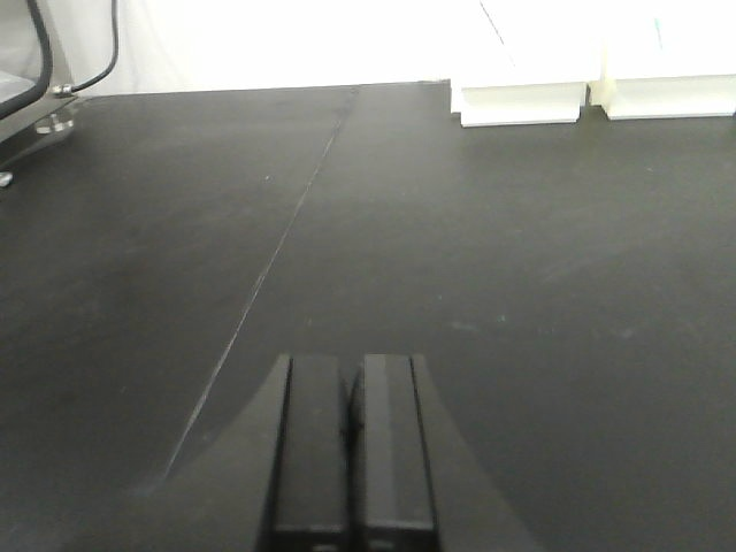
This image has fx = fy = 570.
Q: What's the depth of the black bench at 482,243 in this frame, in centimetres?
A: 43.3 centimetres
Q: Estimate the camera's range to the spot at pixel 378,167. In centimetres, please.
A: 58.4 centimetres
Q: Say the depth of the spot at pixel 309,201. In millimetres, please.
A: 529 millimetres
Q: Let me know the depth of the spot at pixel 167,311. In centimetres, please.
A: 39.7 centimetres
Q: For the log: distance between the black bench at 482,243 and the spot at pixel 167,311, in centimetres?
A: 23.5 centimetres
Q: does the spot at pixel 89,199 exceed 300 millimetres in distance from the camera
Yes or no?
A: yes
